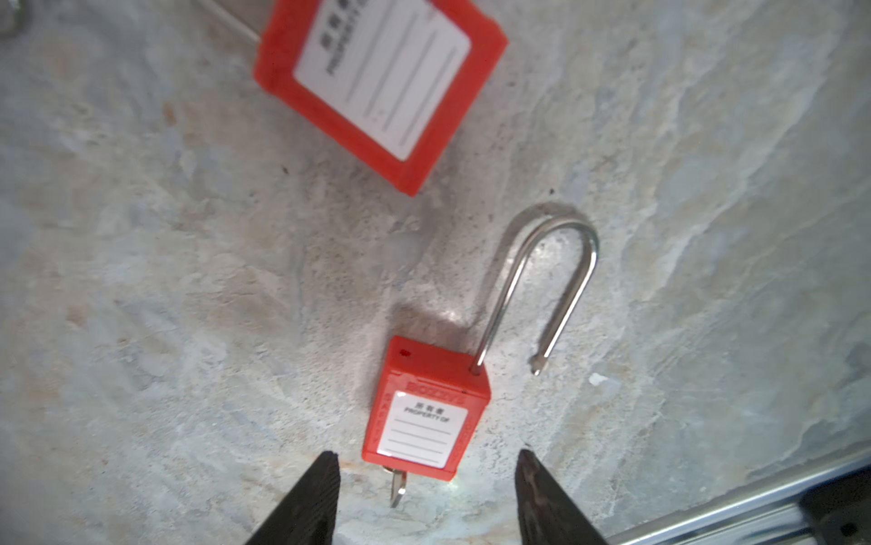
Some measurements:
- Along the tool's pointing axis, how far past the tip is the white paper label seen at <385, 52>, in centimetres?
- 2.1 cm.
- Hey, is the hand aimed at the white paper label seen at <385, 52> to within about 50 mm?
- No.
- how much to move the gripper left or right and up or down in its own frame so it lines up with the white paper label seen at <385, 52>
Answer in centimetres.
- Left by 0.6 cm and up by 10.2 cm.
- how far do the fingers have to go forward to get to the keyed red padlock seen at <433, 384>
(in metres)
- 0.019 m.
